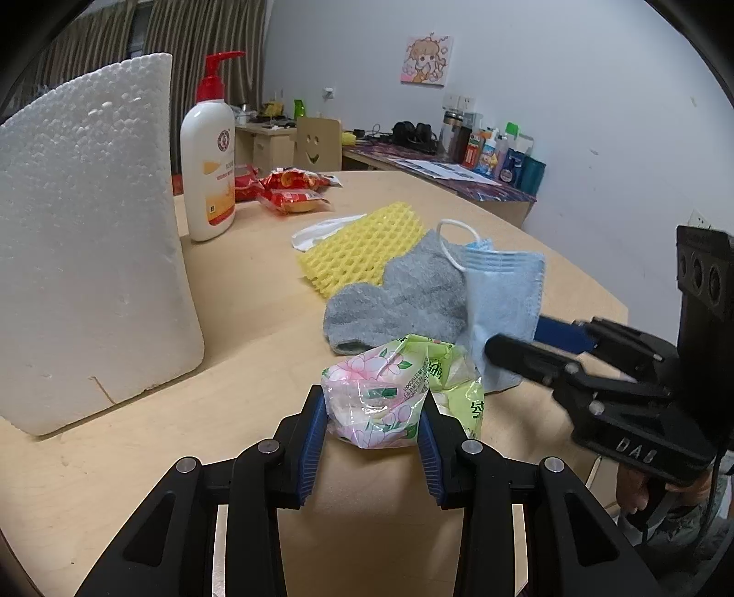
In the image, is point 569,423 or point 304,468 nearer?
point 304,468

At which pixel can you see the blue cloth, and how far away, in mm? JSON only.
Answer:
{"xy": [505, 299], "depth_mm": 127}

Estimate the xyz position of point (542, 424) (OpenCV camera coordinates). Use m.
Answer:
(0.111, 0.067, 0.147)

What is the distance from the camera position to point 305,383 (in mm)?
149

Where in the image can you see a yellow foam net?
[362,247]

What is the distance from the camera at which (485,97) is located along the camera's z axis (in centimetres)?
82.6

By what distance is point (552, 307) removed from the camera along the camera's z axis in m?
0.258

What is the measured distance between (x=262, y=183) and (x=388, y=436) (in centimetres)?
36.1

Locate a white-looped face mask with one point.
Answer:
[464,243]

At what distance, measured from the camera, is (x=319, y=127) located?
80.2cm

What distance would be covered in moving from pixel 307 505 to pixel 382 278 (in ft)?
0.470

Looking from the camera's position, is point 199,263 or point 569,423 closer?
point 569,423

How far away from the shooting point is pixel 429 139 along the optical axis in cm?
102.7

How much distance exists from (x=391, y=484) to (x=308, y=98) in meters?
2.481

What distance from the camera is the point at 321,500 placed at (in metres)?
0.103

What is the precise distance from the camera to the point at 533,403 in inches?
6.28

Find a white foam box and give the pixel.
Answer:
(87,258)

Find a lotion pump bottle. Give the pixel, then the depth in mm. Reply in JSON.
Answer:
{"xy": [209, 169], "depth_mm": 203}

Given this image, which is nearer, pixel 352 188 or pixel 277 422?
pixel 277 422

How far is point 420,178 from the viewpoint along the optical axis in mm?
628

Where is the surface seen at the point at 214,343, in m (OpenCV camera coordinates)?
(-0.096, 0.015, 0.157)

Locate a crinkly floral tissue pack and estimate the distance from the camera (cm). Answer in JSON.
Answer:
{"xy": [389, 395], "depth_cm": 10.3}

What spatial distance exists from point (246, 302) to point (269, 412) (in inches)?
3.53
